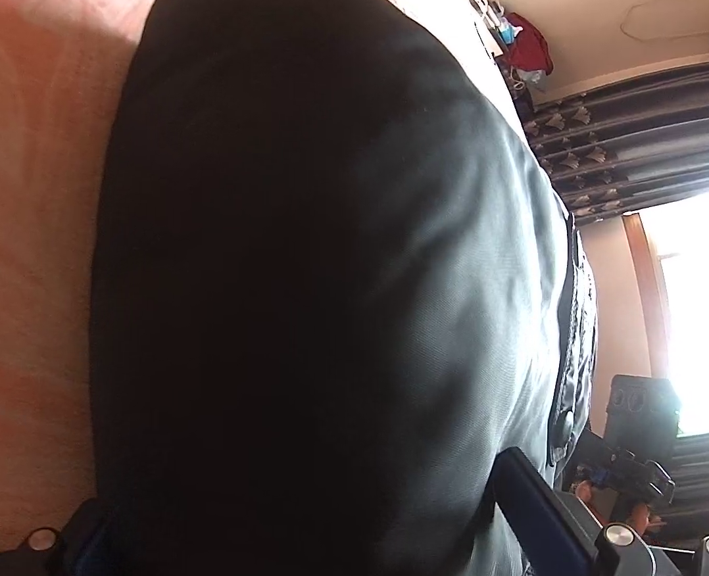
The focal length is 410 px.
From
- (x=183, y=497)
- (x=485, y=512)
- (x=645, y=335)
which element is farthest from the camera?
(x=645, y=335)

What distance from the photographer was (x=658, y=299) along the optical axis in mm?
1947

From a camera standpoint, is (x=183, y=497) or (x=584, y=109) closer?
(x=183, y=497)

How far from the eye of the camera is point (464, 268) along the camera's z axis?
94mm

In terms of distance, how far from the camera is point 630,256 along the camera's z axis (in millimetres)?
2088

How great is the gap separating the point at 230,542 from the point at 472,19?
46.34 inches

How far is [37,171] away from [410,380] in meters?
0.100

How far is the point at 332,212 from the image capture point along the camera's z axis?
0.077 meters

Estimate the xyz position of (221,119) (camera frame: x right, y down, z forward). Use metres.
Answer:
(-0.028, -0.037, 0.079)

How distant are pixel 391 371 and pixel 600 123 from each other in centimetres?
288.4

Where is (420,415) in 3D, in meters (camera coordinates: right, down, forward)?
(0.014, 0.026, 0.080)

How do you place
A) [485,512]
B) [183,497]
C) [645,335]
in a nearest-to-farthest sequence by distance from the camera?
[183,497], [485,512], [645,335]

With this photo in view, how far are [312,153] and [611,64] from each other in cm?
297.1

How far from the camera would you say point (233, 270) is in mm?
75

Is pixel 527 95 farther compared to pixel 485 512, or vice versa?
pixel 527 95

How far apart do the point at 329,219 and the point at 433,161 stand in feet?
0.104

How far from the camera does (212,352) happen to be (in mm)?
73

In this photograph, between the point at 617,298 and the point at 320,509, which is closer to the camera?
the point at 320,509

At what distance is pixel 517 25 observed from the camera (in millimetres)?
1692

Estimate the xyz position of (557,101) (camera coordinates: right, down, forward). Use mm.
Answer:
(1436, -1353, 2376)

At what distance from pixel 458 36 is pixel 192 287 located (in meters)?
0.703

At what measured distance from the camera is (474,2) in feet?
4.662

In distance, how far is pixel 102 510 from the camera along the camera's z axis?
2.69 inches
